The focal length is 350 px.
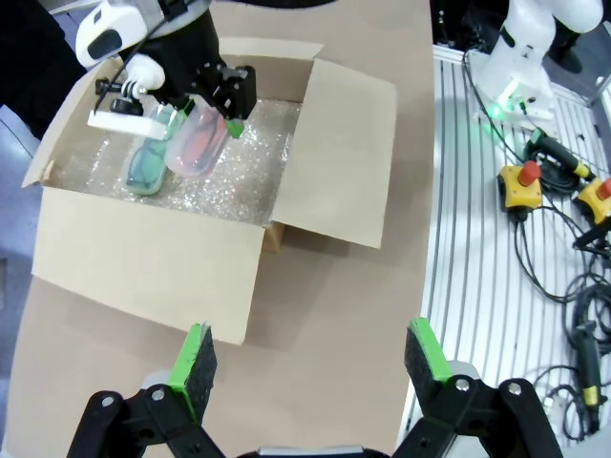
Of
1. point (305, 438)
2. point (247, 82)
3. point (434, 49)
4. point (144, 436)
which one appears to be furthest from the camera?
point (434, 49)

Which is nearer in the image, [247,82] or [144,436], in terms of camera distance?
[144,436]

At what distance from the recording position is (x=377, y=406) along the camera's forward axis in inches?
14.95

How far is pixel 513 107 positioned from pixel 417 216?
49.4 cm

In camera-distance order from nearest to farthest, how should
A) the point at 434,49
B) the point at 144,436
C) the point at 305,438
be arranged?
the point at 144,436
the point at 305,438
the point at 434,49

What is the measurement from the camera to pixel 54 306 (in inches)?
17.02

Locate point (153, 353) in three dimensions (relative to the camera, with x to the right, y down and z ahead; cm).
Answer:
(-20.1, 15.8, 41.0)

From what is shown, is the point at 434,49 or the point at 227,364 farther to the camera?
the point at 434,49

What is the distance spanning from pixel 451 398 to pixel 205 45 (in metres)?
0.319

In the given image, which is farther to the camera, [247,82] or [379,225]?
[379,225]

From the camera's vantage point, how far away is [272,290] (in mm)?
436

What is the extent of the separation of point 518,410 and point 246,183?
44.7cm

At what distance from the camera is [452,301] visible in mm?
563

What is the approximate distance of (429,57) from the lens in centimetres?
58.1

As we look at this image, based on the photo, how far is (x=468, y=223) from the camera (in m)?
0.617

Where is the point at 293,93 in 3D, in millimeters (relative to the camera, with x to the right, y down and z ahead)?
(-18, -222, 513)

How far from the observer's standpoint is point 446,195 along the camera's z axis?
0.640 meters

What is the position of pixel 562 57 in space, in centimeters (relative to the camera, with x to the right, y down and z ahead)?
(175.1, -120.0, 165.3)

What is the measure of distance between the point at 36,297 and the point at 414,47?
82.1 centimetres

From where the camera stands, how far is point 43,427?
1.191 ft

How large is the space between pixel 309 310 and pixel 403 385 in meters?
0.151

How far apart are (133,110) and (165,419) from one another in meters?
0.282

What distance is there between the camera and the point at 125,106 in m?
0.271
